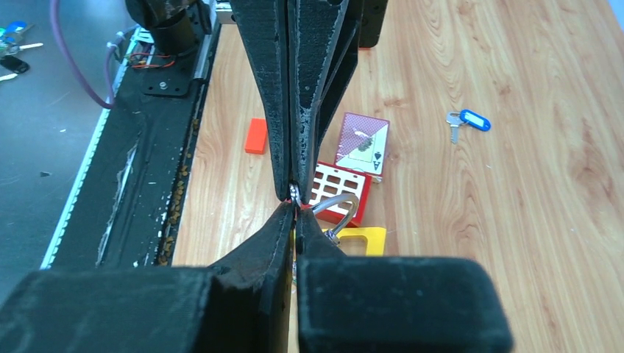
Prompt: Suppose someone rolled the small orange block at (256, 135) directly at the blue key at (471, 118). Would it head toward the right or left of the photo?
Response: right

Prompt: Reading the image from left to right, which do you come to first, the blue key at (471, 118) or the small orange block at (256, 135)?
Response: the small orange block

